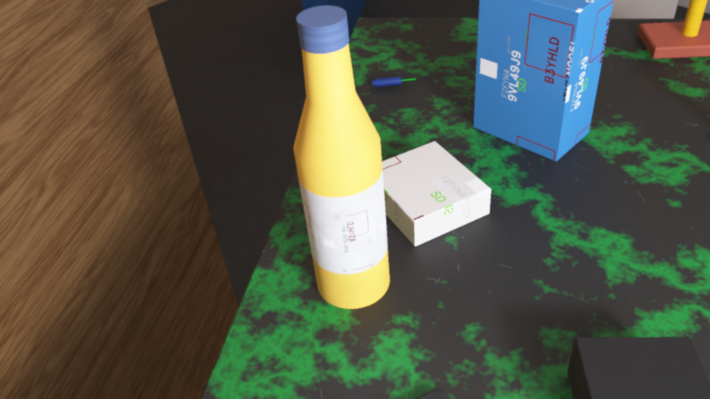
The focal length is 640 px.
> Would you say the bottle at pixel (339, 168) lies more than 70 centimetres from where the camera is?
No.
> Of the two, the plug at pixel (391, 81) and the spot at (689, 326), which is closest to the camera?
The spot at (689, 326).
> Okay, the spot at (522, 127) versus the spot at (27, 1): which one's closer to the camera?
The spot at (522, 127).
> I'd like the distance from the camera to the box at pixel (431, 193).
55.7 centimetres.
> How far does the camera sit from the spot at (11, 190)?
72.2 centimetres.
> Estimate the true distance between the bottle at pixel (339, 168) and the plug at pixel (391, 81).
36.6 centimetres.
> Which is farther from the spot the photo was taken from, the spot at (263, 64) or the spot at (348, 93)?
The spot at (263, 64).
> Along the viewing direction, how far away is the spot at (536, 148)?
63.4 centimetres.
